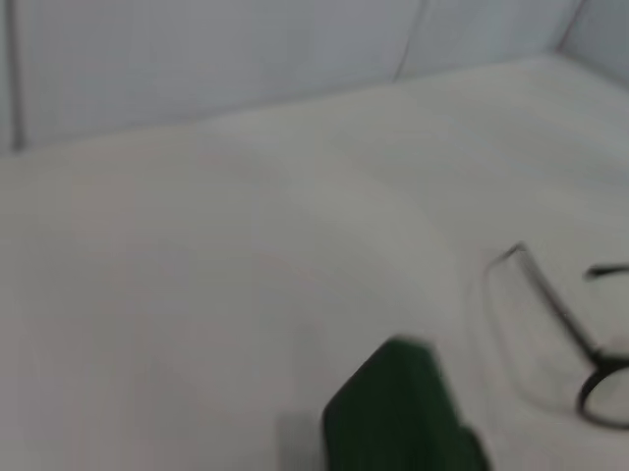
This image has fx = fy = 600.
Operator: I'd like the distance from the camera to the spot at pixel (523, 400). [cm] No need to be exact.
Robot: Seen from the camera, the spot at pixel (523, 400) lies at a depth of 33cm.
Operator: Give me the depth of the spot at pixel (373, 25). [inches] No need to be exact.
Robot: The camera is separated from the spot at pixel (373, 25) by 21in.
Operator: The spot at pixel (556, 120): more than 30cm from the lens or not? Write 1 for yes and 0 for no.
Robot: 1
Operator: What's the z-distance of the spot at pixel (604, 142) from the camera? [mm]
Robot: The spot at pixel (604, 142) sits 647mm from the camera.
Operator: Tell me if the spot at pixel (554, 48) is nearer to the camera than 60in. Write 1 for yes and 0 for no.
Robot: 1
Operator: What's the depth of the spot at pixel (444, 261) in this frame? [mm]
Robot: The spot at pixel (444, 261) is at a depth of 415mm.
